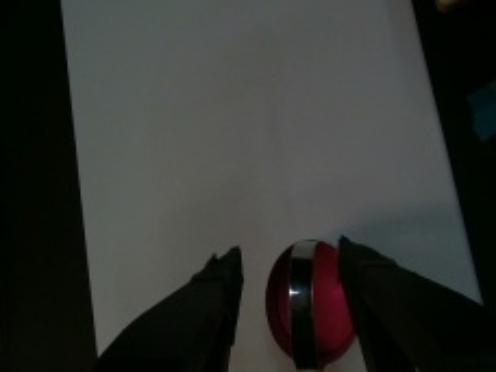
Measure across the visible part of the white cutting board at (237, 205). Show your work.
True size ≈ 27.3 cm
Edge pixels: (86, 221), (452, 183)
Size in pixels = √((452 − 86)² + (221 − 183)²) = 368 px
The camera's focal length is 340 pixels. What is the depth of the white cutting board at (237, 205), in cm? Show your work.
Depth = focal length × true size ÷ size in pixels = 340 × 27.3 ÷ 368 = 25.2 cm
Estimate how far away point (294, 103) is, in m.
0.244
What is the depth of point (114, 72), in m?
0.280
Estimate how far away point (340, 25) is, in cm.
24.1
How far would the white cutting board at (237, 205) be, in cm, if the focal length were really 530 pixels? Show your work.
Depth = focal length × true size ÷ size in pixels = 530 × 27.3 ÷ 368 = 39.3 cm
